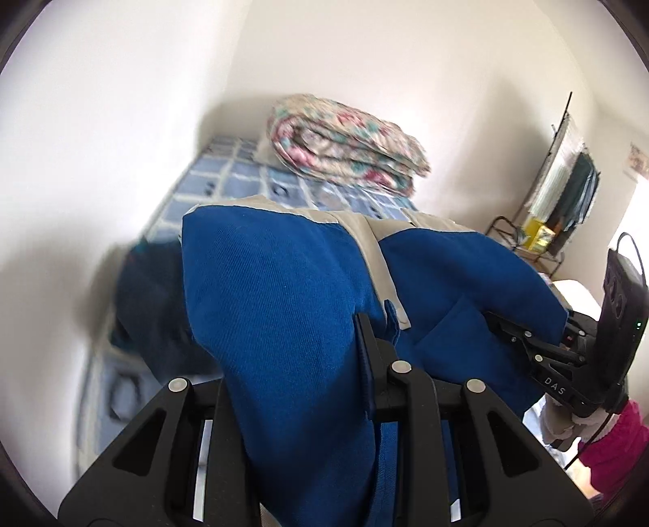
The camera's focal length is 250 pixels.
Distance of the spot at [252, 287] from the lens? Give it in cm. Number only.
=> 8.7
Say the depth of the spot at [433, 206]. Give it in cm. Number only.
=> 186.7
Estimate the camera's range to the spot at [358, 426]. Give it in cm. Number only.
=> 7.8
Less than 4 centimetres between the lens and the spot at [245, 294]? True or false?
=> False.
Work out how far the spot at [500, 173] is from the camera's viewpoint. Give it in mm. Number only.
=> 1767
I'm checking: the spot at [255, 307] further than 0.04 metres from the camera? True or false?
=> True.
